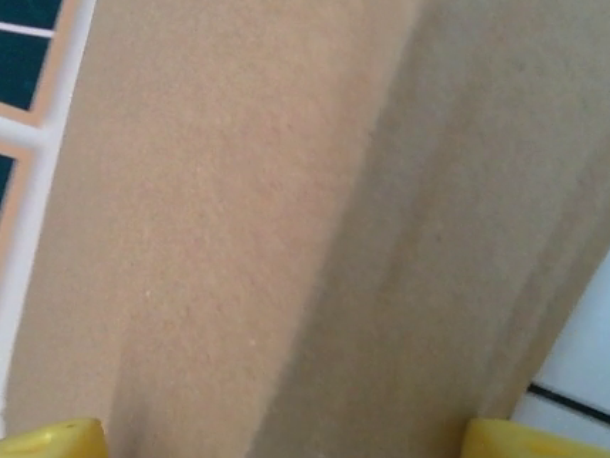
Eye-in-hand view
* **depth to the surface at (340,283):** 7.1 cm.
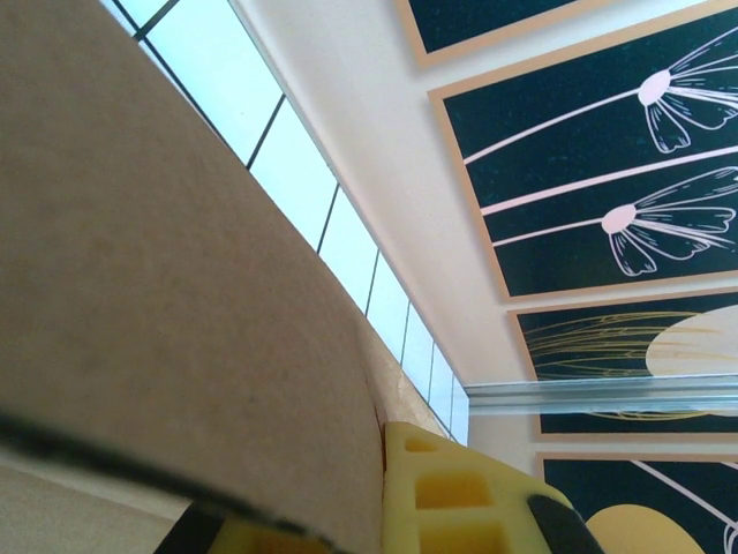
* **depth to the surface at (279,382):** 6.3 cm.
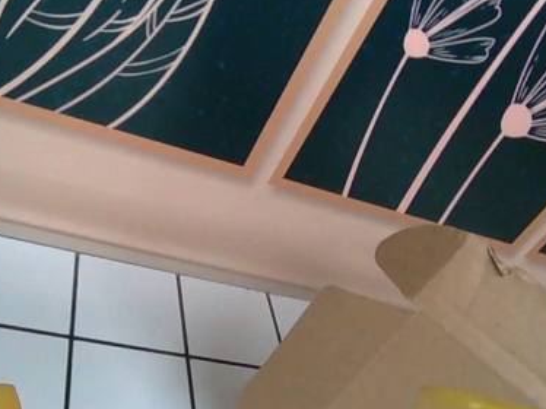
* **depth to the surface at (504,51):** 53.5 cm.
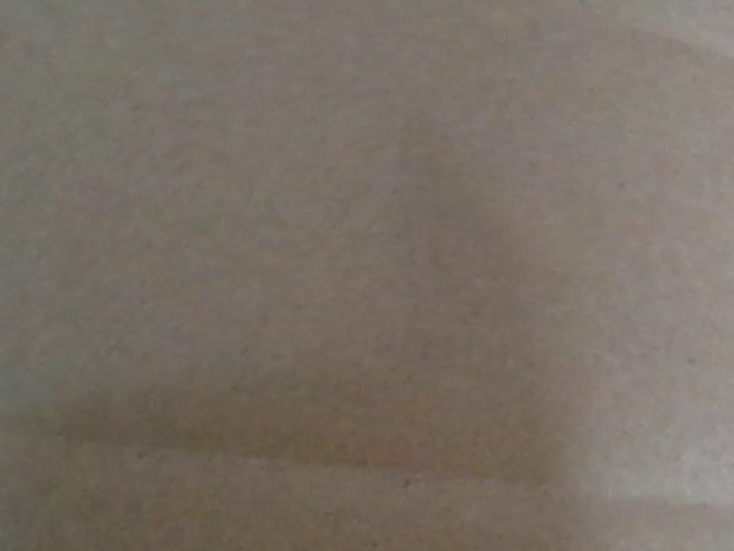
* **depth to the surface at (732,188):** 10.0 cm.
